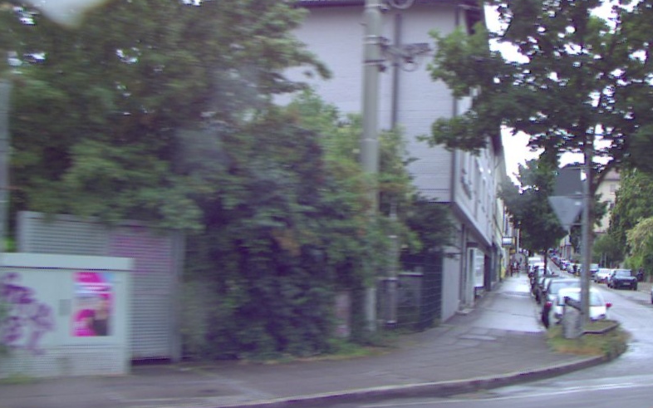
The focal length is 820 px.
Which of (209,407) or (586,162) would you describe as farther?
(586,162)

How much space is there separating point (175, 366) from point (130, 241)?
1.97 m

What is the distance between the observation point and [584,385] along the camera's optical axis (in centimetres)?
1178

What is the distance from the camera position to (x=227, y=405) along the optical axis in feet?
30.5

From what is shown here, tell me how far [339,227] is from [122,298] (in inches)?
185

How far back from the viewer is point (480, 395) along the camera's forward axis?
34.7ft

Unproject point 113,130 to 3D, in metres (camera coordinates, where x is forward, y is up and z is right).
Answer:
(13.56, 1.16, -3.52)

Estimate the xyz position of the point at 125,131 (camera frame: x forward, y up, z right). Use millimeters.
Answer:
(13940, 1171, -3422)

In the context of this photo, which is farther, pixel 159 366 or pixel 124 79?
pixel 124 79

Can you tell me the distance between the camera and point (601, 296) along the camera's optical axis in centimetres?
2472

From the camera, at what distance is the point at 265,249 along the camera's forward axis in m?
13.3

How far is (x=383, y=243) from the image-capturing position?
57.0 feet

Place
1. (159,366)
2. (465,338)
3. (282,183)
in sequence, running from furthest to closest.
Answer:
(465,338) → (282,183) → (159,366)

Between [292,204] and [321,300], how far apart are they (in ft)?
7.20

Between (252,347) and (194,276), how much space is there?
1.53 m

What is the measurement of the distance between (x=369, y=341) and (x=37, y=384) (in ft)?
24.8

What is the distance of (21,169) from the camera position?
12.4 metres

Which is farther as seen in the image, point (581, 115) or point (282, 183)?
point (581, 115)

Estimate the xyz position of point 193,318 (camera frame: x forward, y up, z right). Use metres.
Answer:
(12.50, -1.71, -2.06)

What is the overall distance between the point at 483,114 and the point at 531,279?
45.3 m

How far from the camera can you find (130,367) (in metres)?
11.2

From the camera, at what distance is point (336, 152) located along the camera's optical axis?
15074mm

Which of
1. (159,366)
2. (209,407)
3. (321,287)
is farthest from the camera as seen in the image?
(321,287)
